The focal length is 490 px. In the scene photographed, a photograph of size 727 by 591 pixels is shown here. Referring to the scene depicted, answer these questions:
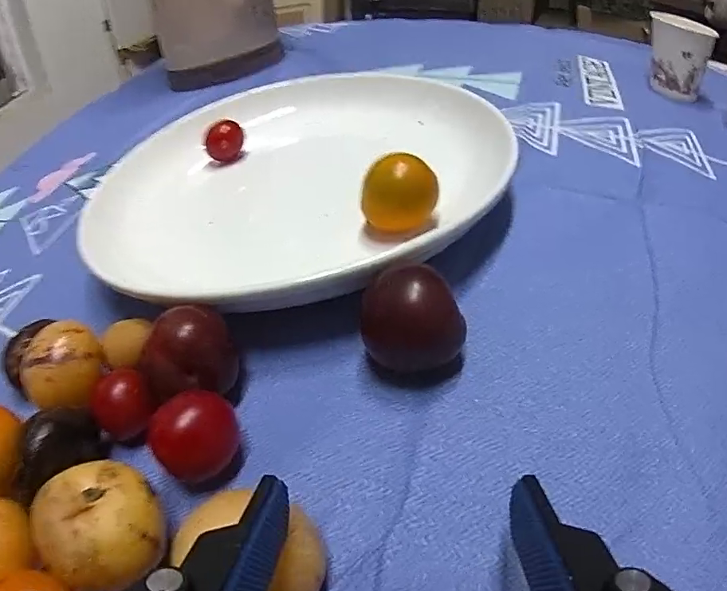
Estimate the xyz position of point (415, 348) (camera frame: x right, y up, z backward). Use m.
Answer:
(0.018, -0.018, -0.167)

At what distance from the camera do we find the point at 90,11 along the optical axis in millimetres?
1230

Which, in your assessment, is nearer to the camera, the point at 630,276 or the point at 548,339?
the point at 548,339

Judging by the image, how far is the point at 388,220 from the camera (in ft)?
0.753

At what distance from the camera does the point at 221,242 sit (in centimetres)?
26.3

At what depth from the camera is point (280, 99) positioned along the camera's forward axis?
36.8 centimetres

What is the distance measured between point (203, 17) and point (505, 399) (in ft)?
1.814

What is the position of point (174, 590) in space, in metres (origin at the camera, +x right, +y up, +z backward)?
(-0.033, -0.048, -0.067)

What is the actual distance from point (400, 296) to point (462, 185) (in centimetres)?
12.4

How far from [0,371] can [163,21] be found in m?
0.483

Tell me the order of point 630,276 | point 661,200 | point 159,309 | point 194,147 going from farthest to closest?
point 194,147
point 661,200
point 159,309
point 630,276

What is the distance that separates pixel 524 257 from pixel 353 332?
0.307ft

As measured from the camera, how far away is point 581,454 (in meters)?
0.151

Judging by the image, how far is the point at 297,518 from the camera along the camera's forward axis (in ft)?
0.418

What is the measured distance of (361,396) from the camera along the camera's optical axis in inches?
7.22

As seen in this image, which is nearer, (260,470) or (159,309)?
(260,470)

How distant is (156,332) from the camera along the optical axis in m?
0.174

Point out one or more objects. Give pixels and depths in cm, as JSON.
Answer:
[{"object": "white oval plate", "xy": [214, 240], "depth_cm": 26.5}, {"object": "paper cup", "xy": [681, 54], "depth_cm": 36.7}, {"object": "red cherry tomato", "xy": [224, 140], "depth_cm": 32.0}, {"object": "yellow tomato", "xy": [399, 192], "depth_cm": 22.2}]
